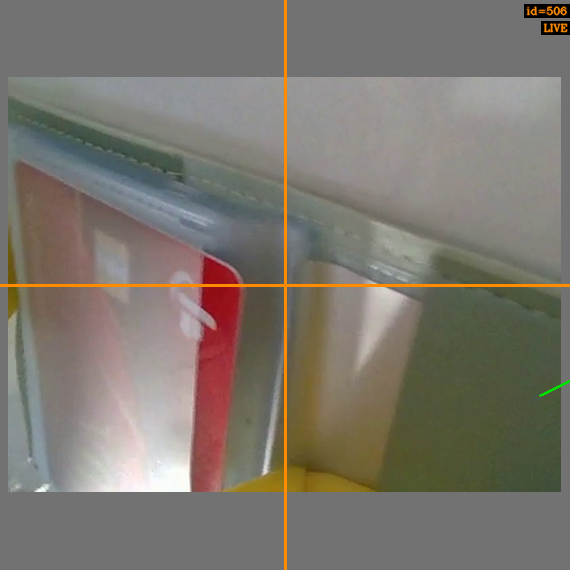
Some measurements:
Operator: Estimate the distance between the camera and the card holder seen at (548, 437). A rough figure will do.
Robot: about 0.06m
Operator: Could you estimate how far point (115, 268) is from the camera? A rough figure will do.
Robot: about 0.09m
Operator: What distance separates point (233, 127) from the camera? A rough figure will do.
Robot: about 0.08m
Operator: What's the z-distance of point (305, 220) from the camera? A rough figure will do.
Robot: about 0.08m
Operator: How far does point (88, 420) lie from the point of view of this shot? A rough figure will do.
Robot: about 0.11m
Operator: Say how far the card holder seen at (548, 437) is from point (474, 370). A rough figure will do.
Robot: about 0.01m
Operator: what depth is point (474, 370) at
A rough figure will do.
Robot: about 0.07m
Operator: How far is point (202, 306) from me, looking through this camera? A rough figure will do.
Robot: about 0.08m
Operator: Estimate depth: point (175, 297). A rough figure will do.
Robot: about 0.08m
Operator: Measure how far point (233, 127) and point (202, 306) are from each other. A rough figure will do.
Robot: about 0.03m
